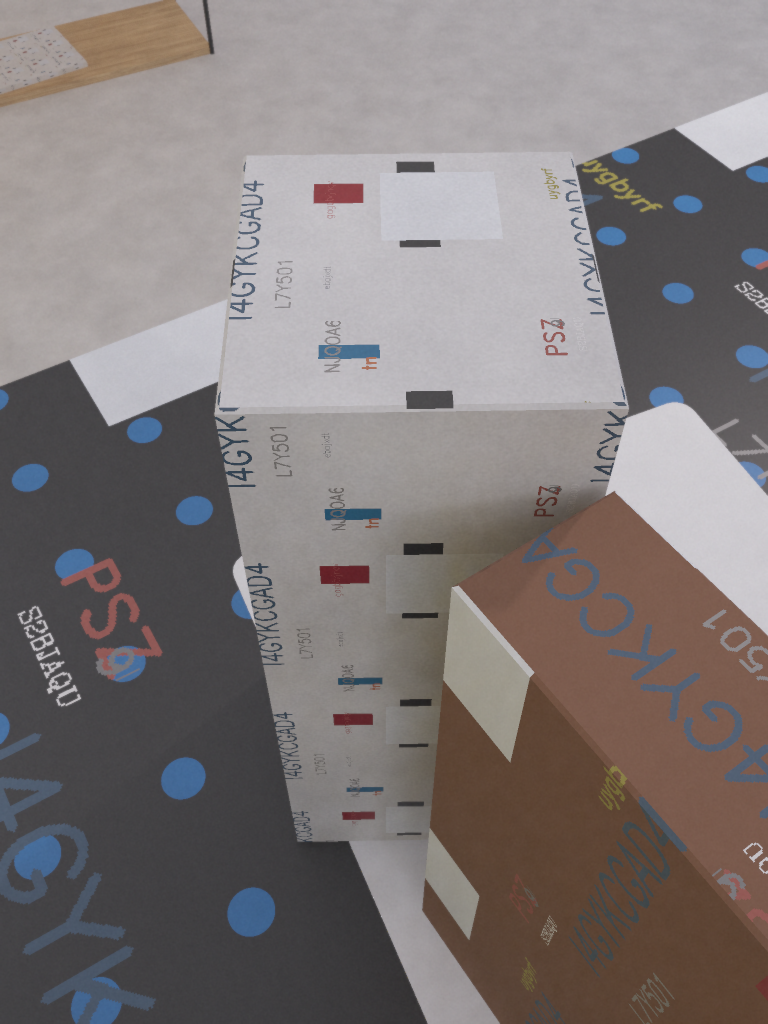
[INFO] distance from camera to the point at (201, 658): 36.5 cm
[INFO] distance from camera to the point at (258, 871): 31.9 cm
[INFO] distance from camera to the box seen at (399, 438): 17.2 cm
[INFO] distance from camera to the point at (679, 916): 15.3 cm
[INFO] distance from camera to the point at (290, 446): 17.4 cm
[INFO] distance from camera to the point at (451, 721): 20.2 cm
[INFO] depth of the point at (622, 559): 17.2 cm
[INFO] range to the point at (693, 765): 15.0 cm
